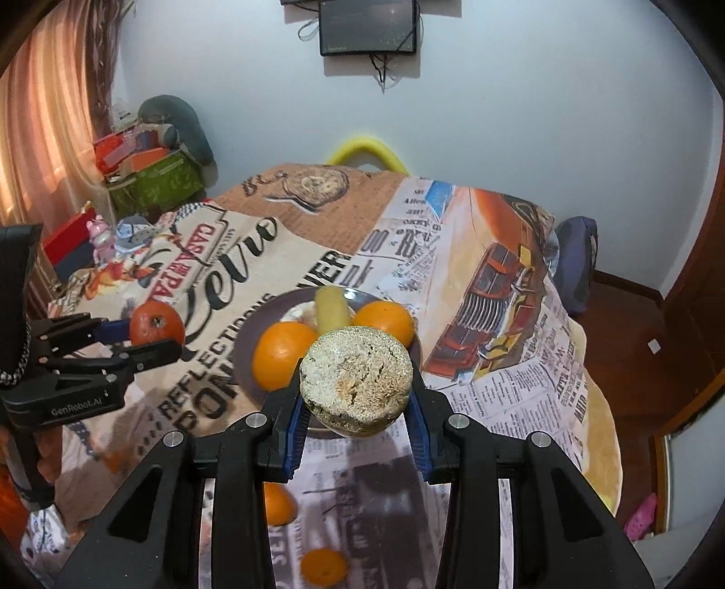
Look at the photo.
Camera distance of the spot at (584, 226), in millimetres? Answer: 899 millimetres.
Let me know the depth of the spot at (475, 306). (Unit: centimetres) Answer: 32.9 centimetres.
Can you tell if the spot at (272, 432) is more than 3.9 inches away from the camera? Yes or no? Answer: No.
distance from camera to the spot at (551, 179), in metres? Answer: 0.967 metres.
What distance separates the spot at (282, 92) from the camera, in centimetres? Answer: 101.2 centimetres.
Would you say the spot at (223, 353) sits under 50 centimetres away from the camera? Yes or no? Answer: Yes.
